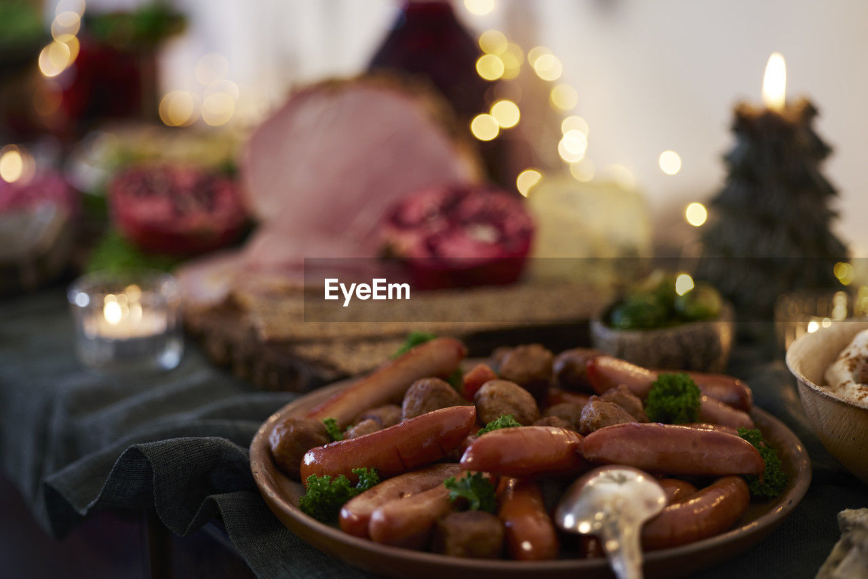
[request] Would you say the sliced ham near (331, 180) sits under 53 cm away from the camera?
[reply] No
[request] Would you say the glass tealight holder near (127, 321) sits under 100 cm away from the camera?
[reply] Yes
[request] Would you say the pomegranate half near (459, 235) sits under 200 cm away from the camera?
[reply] Yes
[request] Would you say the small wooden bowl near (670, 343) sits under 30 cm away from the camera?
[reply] No
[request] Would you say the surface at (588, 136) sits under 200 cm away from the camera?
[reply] Yes
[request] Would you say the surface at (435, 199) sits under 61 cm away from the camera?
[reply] No
